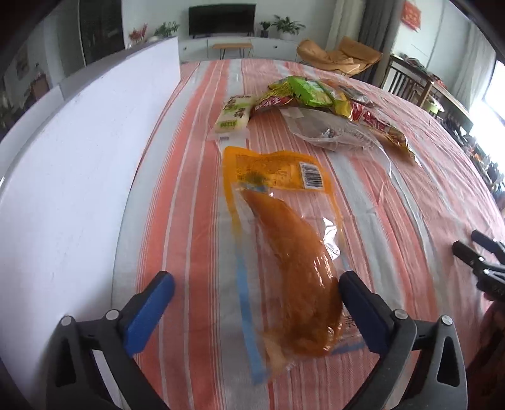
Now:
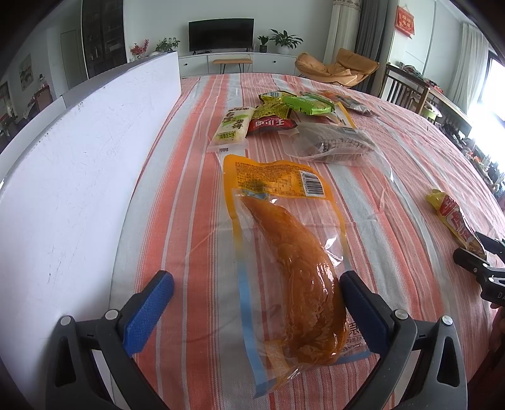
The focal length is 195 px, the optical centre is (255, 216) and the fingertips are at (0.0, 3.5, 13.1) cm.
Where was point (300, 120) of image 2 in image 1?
[302, 109]
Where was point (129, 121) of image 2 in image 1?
[129, 108]
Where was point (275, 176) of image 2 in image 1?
[275, 167]
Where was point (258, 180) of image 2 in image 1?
[258, 172]
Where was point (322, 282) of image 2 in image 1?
[319, 276]
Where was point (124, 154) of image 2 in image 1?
[125, 141]
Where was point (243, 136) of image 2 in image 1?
[244, 125]
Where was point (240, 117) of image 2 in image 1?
[242, 105]
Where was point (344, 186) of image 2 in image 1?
[344, 178]
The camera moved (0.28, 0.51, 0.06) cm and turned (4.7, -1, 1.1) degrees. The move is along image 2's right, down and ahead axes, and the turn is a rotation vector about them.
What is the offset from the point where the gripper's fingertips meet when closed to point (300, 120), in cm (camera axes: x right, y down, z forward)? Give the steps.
In image 1: (302, 109)
Lens distortion: too large to triangulate
Estimated depth: about 24.3 cm
Right of the camera: about 6.3 cm
Down from the camera: about -13.3 cm
Offset = (right, down, depth) - fingertips = (6.3, -13.3, 24.3) - (0.0, 3.5, 13.1) = (6.3, -16.8, 11.2) cm
Between the fingers? no
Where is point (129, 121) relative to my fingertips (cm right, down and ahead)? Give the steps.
In image 1: (129, 108)
Lens distortion: too large to triangulate
Estimated depth: about 13.7 cm
Right of the camera: about -11.6 cm
Down from the camera: about -8.8 cm
Offset = (right, down, depth) - fingertips = (-11.6, -8.8, 13.7) - (0.0, 3.5, 13.1) = (-11.6, -12.3, 0.6) cm
Between the fingers? no
